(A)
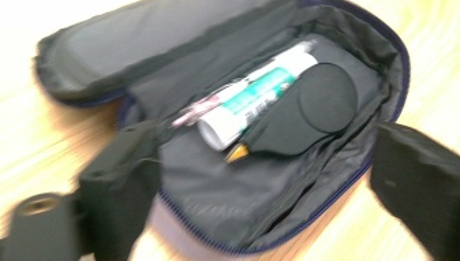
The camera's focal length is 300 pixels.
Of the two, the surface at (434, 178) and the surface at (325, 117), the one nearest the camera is the surface at (434, 178).
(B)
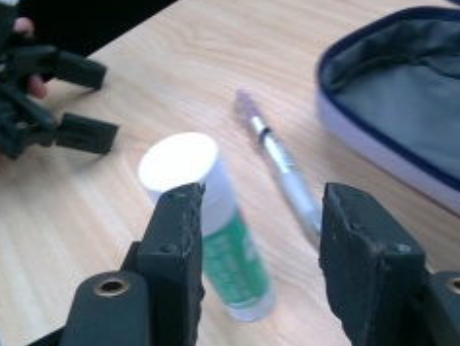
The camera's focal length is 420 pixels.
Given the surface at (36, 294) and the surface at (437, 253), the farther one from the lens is the surface at (36, 294).
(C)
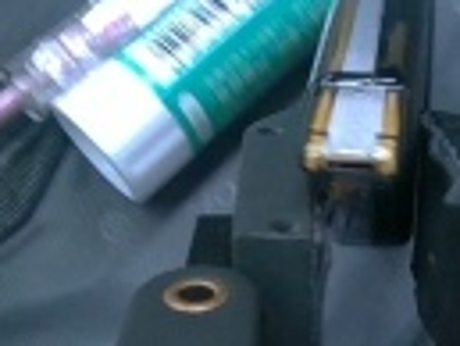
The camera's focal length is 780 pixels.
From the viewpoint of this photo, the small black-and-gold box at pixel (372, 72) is 0.100 m away.
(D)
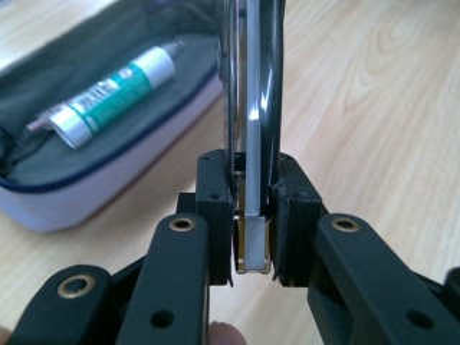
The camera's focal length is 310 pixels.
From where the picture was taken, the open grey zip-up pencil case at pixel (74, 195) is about 0.147 m away.
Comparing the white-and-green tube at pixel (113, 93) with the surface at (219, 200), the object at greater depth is the white-and-green tube at pixel (113, 93).
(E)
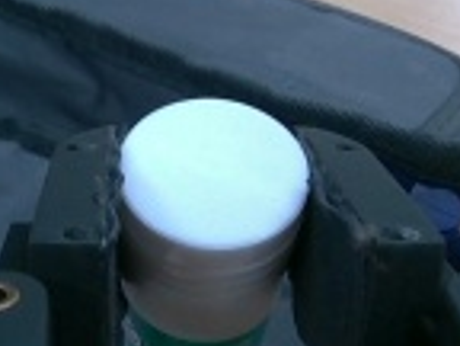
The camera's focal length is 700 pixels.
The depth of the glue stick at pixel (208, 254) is 0.085 m.
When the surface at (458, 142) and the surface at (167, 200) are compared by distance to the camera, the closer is the surface at (167, 200).
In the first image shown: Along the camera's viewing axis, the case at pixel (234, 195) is 0.173 m out.
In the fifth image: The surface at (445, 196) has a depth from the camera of 0.171 m.
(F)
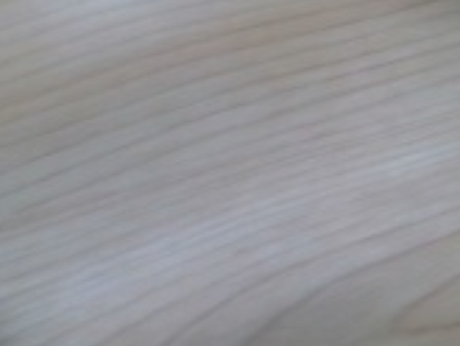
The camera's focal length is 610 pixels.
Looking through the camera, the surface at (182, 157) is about 0.132 m away.
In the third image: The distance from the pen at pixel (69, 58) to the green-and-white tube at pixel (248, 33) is 0.036 m.
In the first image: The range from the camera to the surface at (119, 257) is 0.070 m.
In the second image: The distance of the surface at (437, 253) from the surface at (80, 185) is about 0.228 m.
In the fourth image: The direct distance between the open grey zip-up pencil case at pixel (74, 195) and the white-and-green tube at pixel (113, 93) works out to 0.090 m.
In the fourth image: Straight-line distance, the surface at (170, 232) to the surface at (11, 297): 0.143 m.
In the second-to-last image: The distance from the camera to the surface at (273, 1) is 0.241 m.
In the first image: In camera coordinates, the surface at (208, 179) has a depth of 0.181 m.
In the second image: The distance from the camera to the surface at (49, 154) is 0.335 m.
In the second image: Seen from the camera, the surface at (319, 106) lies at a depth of 0.226 m.
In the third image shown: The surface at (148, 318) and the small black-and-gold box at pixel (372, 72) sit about 0.047 m from each other.
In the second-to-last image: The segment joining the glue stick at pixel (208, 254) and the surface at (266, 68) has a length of 0.111 m.
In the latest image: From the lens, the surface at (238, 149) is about 0.135 m away.
